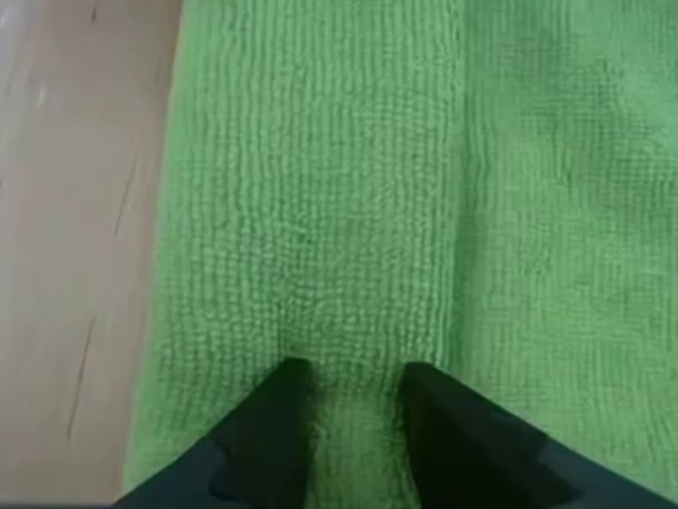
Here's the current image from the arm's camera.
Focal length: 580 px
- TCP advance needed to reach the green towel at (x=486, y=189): 3.1 centimeters
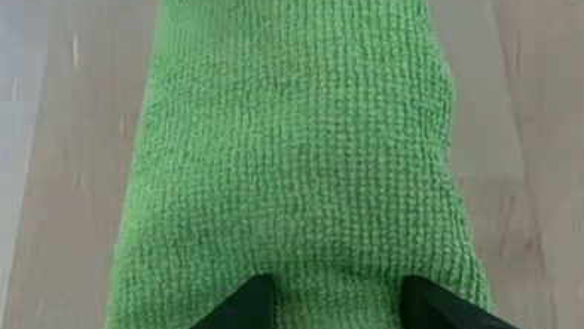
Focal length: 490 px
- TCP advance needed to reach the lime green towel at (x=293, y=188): 0.8 centimeters
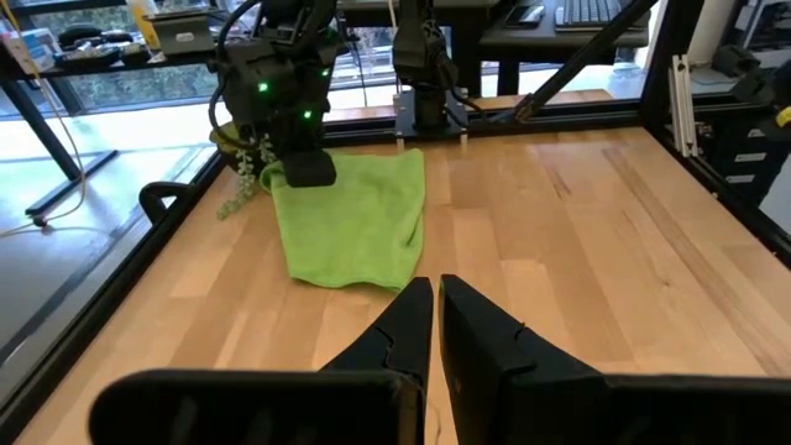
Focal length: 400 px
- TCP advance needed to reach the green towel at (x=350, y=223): 37.2 centimeters
